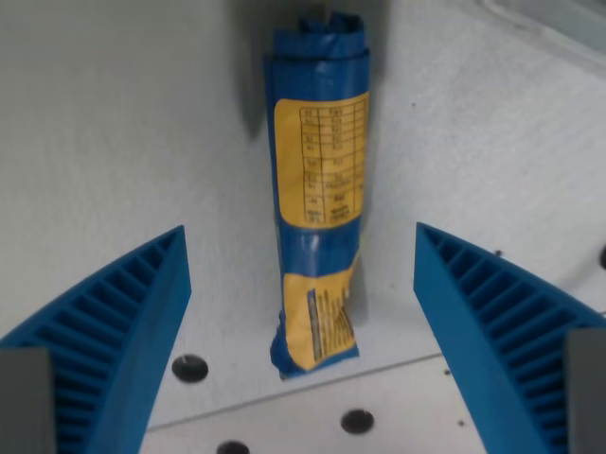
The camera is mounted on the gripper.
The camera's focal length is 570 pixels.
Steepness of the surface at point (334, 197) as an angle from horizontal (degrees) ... 13
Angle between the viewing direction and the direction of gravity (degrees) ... 27
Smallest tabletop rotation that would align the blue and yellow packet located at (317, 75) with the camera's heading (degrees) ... 2
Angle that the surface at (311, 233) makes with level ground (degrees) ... 10
